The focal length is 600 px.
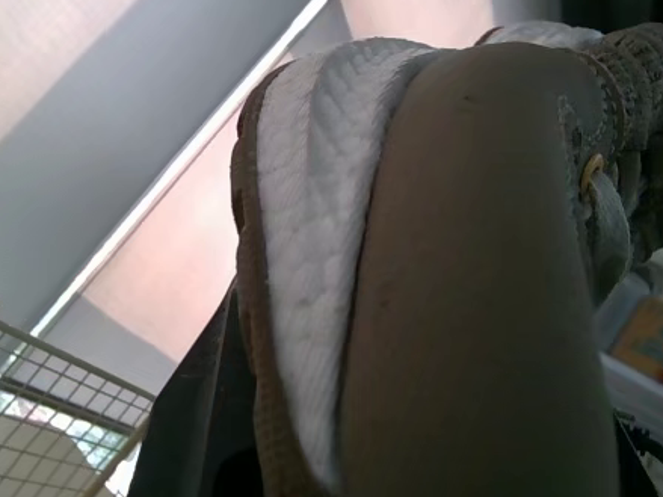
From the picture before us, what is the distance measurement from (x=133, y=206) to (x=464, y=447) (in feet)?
3.73

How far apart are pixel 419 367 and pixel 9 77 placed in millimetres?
943

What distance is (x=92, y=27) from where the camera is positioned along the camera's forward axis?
900 millimetres

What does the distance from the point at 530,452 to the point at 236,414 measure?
0.108 feet

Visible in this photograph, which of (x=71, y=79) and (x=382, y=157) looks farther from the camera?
(x=71, y=79)

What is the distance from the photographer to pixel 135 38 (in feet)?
3.15

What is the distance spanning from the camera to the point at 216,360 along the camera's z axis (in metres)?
0.07

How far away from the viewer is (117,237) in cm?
112.5

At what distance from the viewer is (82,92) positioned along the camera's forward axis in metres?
0.94

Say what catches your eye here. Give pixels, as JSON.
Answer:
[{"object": "shoe", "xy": [465, 313]}]

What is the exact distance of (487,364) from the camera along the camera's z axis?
71 mm

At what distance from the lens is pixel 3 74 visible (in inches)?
32.73

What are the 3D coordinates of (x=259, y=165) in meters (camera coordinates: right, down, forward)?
(-0.009, -0.010, 0.072)

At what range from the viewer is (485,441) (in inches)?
2.71

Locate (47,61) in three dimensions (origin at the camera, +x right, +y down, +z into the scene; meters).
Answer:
(-0.430, -0.283, 0.872)

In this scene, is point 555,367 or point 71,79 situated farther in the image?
point 71,79

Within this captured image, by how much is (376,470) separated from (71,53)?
0.98 meters
